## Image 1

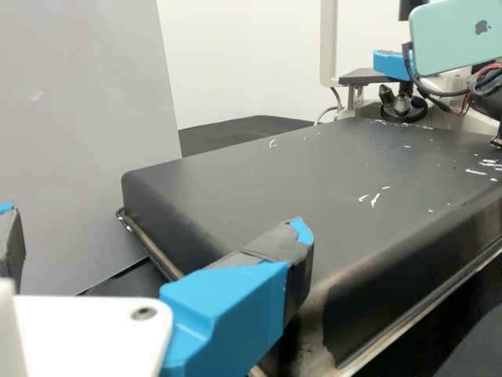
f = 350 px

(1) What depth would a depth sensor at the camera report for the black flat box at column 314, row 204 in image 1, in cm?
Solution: about 26.6 cm
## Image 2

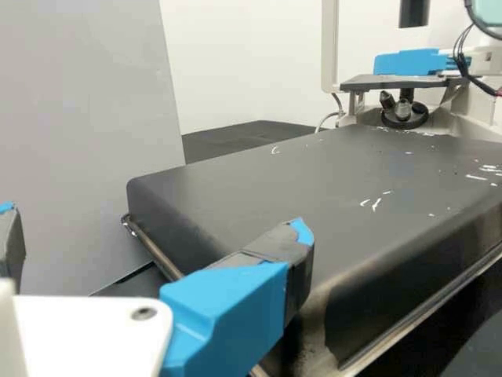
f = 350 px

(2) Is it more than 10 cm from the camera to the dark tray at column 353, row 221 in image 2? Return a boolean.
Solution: true
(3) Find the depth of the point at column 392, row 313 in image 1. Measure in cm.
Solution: about 20.4 cm
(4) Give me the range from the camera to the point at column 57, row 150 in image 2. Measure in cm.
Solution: about 35.6 cm
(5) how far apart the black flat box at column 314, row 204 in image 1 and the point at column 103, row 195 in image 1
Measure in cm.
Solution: about 24.6 cm
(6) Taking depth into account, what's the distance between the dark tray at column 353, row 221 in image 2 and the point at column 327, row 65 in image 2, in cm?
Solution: about 57.7 cm
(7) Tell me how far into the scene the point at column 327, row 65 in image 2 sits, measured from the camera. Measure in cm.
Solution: about 74.0 cm
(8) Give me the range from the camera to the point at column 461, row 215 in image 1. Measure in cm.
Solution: about 24.4 cm
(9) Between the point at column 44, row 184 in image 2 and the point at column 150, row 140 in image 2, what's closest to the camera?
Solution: the point at column 44, row 184 in image 2
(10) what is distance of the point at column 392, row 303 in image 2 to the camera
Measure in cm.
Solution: about 20.7 cm
